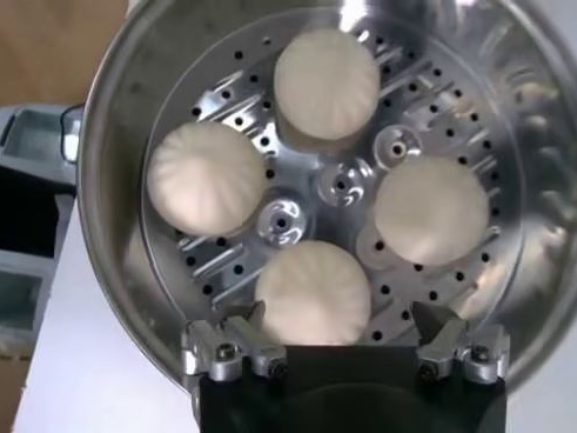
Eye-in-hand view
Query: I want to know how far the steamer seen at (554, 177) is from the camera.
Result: 9.0 in.
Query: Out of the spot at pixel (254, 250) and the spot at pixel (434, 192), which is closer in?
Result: The spot at pixel (434, 192).
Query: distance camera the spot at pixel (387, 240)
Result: 10.4 in.
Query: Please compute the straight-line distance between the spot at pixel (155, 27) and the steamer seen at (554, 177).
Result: 10.1 in.
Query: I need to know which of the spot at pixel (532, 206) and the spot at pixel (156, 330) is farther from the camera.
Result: The spot at pixel (532, 206).
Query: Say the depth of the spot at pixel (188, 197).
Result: 9.5 in.
